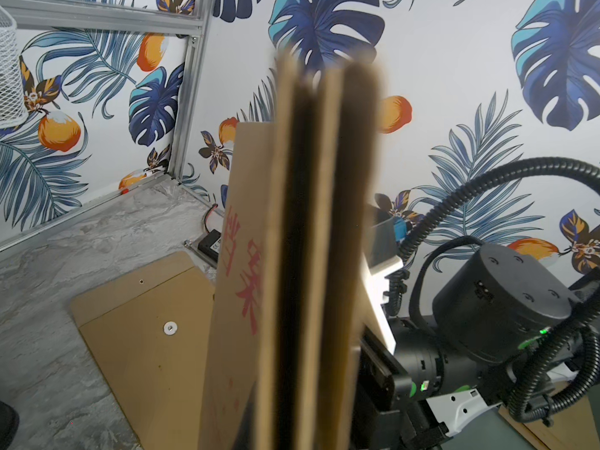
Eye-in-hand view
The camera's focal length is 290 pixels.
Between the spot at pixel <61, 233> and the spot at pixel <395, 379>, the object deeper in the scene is the spot at pixel <61, 233>.
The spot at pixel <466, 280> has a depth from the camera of 22.1 cm.
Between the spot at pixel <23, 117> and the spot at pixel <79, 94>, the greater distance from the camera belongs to the spot at pixel <79, 94>.
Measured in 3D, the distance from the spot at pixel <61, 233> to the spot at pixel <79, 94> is 26.5 cm.
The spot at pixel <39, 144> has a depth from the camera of 48.7 cm.
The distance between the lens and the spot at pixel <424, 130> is 58.3 cm.
